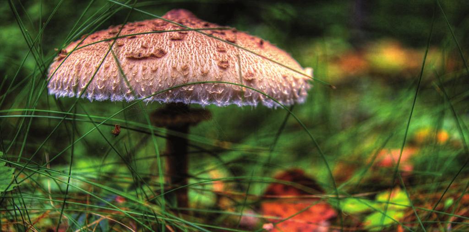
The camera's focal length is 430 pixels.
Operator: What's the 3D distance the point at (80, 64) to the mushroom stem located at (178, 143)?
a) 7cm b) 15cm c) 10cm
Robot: c
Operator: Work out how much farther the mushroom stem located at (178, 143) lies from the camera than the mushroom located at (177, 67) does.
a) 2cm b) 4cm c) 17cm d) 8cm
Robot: d
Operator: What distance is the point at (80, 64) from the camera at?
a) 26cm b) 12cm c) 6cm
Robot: a
